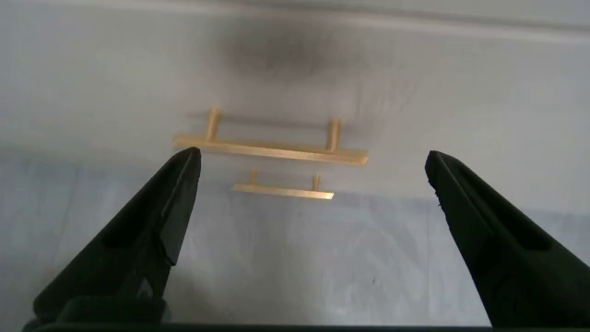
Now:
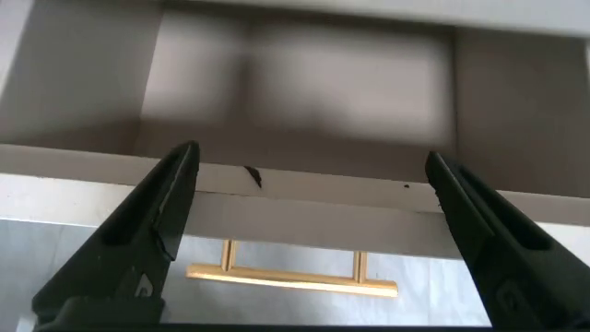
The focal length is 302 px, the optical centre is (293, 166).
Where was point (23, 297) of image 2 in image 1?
[24, 299]
